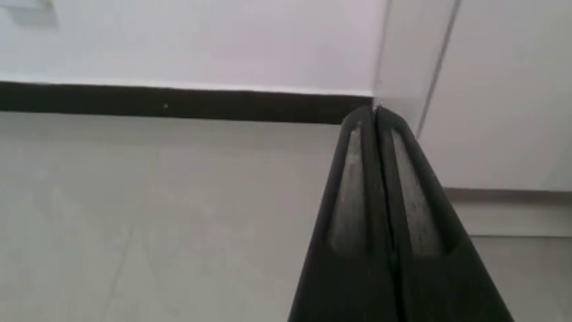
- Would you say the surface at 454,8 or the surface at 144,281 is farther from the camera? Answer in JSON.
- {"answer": "surface at 144,281"}
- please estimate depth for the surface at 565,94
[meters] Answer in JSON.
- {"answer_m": 0.494}
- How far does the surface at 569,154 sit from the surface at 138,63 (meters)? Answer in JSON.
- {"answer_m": 0.722}
